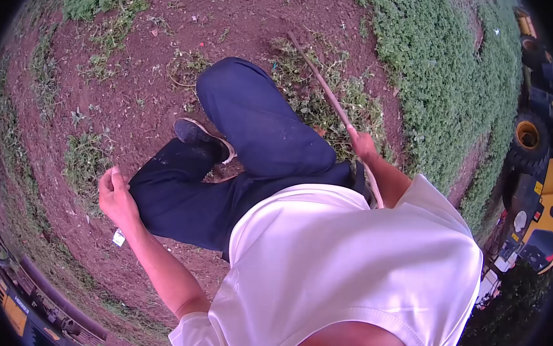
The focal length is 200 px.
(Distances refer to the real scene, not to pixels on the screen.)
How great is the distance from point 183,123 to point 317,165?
53.6 centimetres

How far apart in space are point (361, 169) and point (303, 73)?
428 millimetres

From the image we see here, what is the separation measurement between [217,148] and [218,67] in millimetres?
401

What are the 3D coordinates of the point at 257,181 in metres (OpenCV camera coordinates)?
(-0.043, 0.020, 0.447)

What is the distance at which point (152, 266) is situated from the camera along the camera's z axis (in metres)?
0.299

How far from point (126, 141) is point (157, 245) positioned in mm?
633

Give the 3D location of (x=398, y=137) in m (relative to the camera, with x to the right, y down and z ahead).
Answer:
(0.685, -0.200, 0.935)

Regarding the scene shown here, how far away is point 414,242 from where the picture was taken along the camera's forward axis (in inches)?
6.23

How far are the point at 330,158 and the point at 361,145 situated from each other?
203mm

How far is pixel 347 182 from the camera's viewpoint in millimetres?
457

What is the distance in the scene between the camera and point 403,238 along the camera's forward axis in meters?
0.171

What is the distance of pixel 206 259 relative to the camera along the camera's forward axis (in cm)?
106.3

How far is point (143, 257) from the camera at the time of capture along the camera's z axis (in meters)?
0.287

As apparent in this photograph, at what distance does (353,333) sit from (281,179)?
0.334m

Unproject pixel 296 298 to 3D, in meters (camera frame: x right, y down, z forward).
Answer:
(0.021, 0.128, 0.171)

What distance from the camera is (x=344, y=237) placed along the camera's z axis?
21.6cm

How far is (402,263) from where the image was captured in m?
0.145

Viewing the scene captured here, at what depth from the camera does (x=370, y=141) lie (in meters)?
0.566
